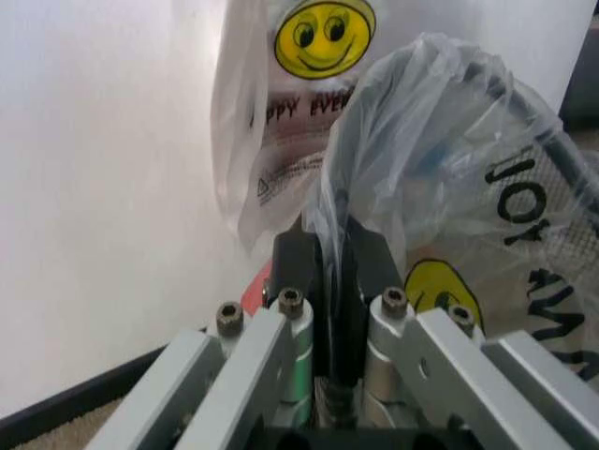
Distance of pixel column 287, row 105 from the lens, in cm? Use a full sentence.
Pixel column 287, row 105 is at a depth of 37.1 cm.
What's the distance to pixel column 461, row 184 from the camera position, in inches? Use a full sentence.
Pixel column 461, row 184 lies at roughly 7.3 in from the camera.
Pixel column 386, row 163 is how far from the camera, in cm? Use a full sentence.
Pixel column 386, row 163 has a depth from the camera of 15.0 cm.
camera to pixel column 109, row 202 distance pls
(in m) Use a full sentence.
Along the camera's viewing axis, pixel column 109, row 202 is 0.366 m out.
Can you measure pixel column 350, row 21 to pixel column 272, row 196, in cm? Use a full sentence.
Taking depth into account, pixel column 350, row 21 and pixel column 272, row 196 are 18.6 cm apart.
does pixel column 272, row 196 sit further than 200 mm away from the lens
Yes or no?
Yes
